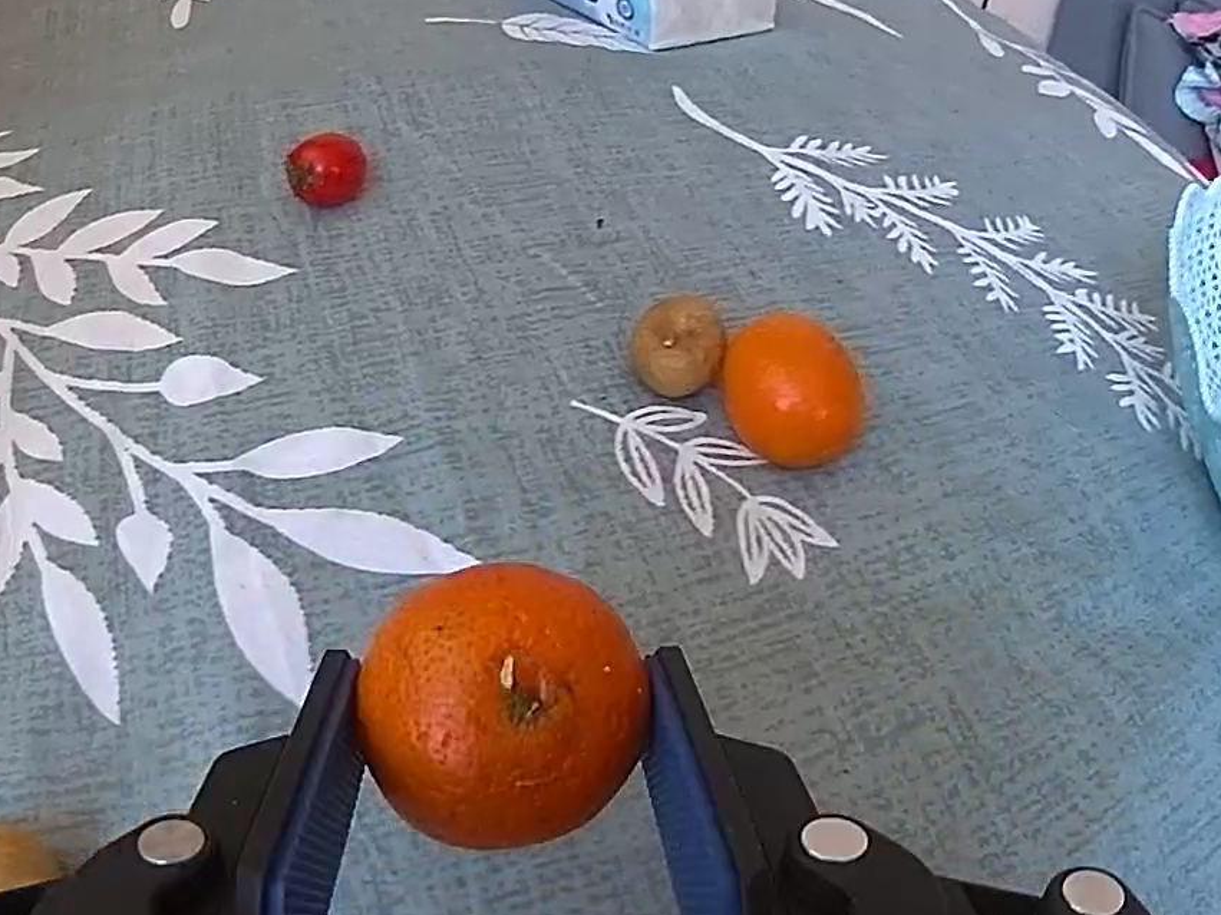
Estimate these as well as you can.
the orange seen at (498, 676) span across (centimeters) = 3.7
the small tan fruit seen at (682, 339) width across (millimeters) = 25
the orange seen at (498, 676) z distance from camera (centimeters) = 10.2
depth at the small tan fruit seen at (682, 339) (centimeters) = 22.9
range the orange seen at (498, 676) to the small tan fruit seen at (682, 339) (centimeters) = 14.6
